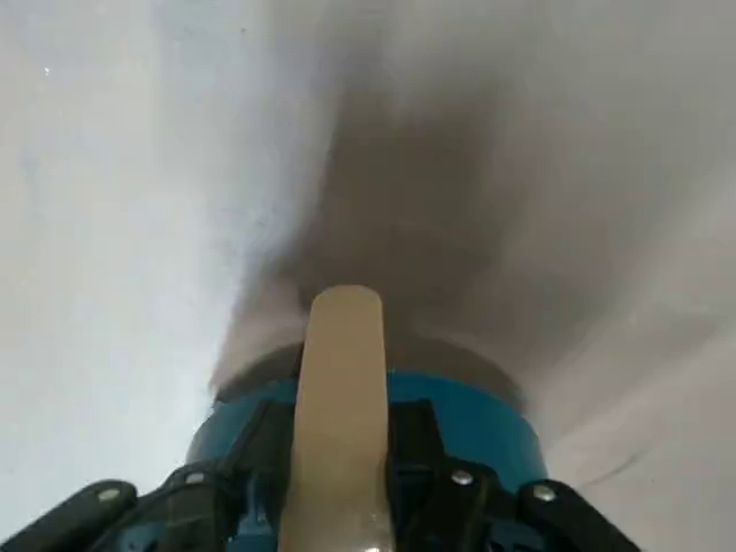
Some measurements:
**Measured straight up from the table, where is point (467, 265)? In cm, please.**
Its height is 0.0 cm.

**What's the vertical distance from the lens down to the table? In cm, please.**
It's 16.9 cm up.

